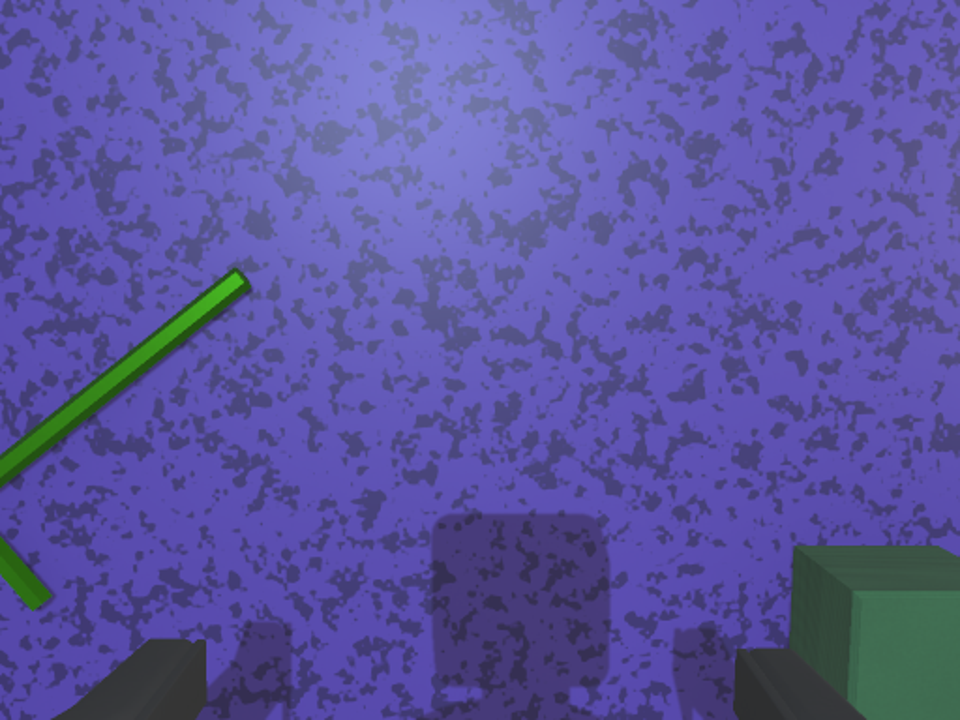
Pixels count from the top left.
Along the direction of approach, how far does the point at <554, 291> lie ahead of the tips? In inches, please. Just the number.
2.5
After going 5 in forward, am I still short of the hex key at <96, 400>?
nope
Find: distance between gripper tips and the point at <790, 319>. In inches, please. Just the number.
4.2
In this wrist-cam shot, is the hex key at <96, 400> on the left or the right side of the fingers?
left
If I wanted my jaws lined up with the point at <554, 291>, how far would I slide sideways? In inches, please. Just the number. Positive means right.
0.7
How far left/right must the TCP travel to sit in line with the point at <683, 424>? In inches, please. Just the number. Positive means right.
1.8
